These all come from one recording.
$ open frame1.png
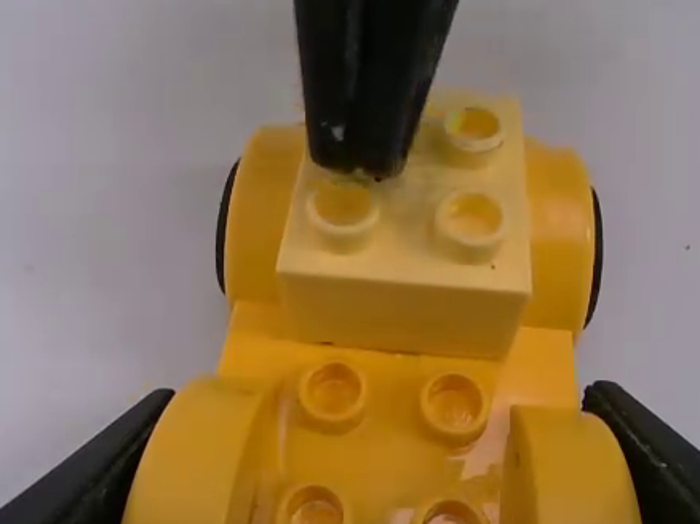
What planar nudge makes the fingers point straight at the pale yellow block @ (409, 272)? Right: 0.003 metres / up: 0.030 metres.
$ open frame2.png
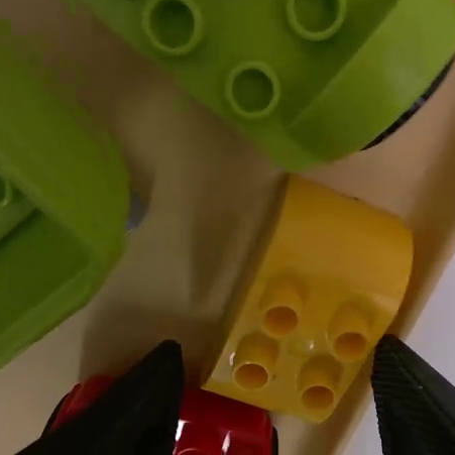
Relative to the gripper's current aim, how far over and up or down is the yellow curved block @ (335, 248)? Right: 0.011 metres / up: 0.032 metres.
